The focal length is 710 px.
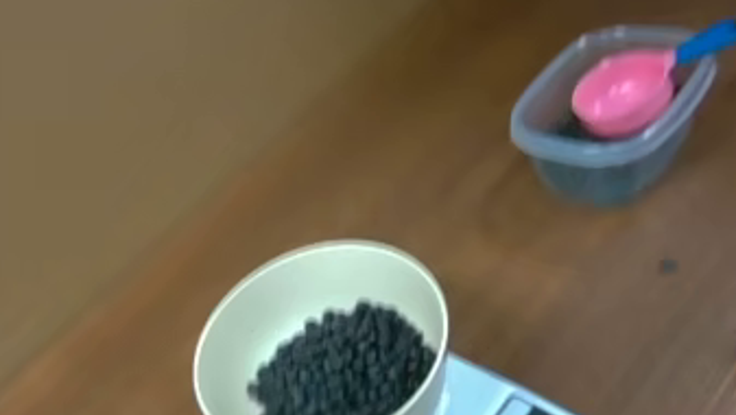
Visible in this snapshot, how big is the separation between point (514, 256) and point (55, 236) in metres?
0.413

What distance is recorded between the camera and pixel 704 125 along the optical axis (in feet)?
2.122

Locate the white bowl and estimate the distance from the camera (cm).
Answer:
(326, 365), 47.3 cm

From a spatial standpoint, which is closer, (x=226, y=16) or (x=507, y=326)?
(x=507, y=326)

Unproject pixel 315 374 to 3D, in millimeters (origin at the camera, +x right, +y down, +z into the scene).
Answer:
(-36, 112, 472)

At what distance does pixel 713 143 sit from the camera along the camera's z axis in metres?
0.630

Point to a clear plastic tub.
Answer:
(599, 169)

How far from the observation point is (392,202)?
0.678m

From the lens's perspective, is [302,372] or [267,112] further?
[267,112]

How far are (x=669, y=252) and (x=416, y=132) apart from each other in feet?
0.909

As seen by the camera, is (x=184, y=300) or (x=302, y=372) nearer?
(x=302, y=372)

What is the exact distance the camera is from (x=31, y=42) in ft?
1.896

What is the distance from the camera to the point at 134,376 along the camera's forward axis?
59.4 cm

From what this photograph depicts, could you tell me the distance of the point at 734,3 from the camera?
2.506 feet

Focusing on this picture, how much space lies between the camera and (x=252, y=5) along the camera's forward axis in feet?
2.451

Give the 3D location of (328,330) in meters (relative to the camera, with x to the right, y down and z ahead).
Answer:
(-0.029, 0.086, 0.496)

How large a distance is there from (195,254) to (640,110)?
0.412 m

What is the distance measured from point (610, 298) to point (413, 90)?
35.2cm

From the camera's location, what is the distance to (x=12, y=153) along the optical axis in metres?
0.587
